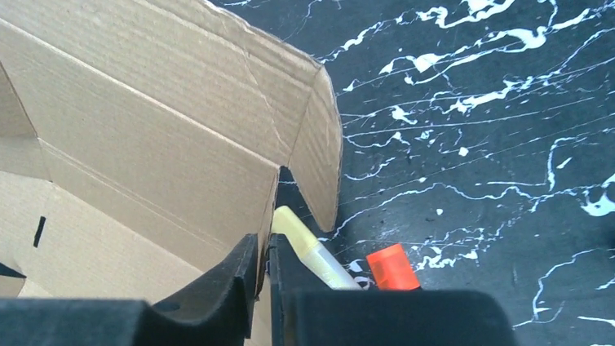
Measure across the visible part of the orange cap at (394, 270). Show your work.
Physical size ≈ 2.6 cm
Edges: (374, 279), (410, 264)
Apparent size = √((410 - 374)² + (279 - 264)²) = 39 px
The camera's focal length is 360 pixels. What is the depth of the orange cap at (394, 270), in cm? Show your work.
Distance from the camera = focal length × physical size / apparent size = 360 × 2.6 / 39 = 24.0 cm
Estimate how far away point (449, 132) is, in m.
0.268
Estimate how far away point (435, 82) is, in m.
0.278
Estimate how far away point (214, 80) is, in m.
0.139
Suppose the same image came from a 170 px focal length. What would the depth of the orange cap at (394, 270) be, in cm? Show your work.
Distance from the camera = focal length × physical size / apparent size = 170 × 2.6 / 39 = 11.3 cm
